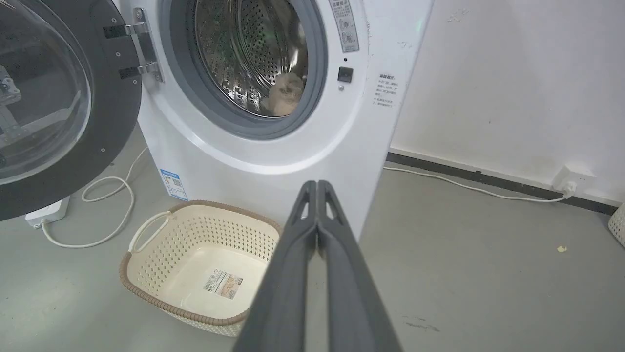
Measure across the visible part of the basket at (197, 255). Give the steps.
Real span ≈ 25.4 cm
Endpoints: (172, 315), (219, 203)
Span in pixels = √((219 − 172)² + (315 − 203)²) = 121 px
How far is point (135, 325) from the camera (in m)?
0.503
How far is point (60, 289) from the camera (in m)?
0.547
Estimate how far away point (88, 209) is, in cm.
74.5
